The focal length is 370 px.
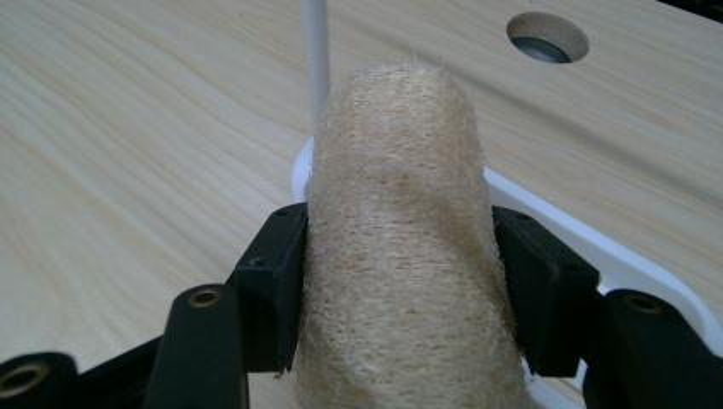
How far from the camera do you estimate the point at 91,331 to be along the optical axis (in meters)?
0.129

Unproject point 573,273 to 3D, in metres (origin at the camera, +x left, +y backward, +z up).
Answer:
(-0.037, -0.065, -0.012)

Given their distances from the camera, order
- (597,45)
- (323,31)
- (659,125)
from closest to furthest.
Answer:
(323,31), (659,125), (597,45)

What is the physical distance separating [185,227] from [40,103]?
0.109 meters

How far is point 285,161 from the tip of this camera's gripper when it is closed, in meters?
0.075

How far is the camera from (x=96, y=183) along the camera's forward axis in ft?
0.522

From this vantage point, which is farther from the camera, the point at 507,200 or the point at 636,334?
the point at 507,200

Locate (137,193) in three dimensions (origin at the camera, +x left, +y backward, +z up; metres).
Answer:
(0.095, -0.157, 0.005)

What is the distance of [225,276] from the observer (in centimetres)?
14.0

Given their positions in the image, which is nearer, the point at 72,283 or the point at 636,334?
the point at 636,334

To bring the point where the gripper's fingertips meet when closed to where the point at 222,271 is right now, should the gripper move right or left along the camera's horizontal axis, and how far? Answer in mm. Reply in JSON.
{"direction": "left", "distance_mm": 62}

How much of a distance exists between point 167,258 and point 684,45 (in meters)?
0.301

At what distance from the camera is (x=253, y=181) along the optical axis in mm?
162

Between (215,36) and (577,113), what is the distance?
20.1 cm

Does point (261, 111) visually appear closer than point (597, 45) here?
Yes

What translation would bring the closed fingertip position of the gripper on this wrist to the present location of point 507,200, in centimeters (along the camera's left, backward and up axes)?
(-4.9, -3.4, 0.8)

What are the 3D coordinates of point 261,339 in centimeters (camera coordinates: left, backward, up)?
(1.9, -6.9, -2.5)

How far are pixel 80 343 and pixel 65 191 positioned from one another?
0.067m

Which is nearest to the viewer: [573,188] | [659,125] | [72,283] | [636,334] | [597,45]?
[636,334]

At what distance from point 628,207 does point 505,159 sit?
0.056 m

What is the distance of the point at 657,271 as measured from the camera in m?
0.131

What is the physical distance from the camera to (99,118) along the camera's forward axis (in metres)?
0.177

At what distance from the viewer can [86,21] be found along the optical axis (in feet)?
0.697

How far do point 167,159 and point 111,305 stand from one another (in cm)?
6.6

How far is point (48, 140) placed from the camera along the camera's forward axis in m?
0.169

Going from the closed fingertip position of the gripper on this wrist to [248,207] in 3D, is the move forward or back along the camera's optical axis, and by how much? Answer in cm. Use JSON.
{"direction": "forward", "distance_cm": 4.3}

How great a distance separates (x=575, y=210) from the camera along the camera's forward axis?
161 mm
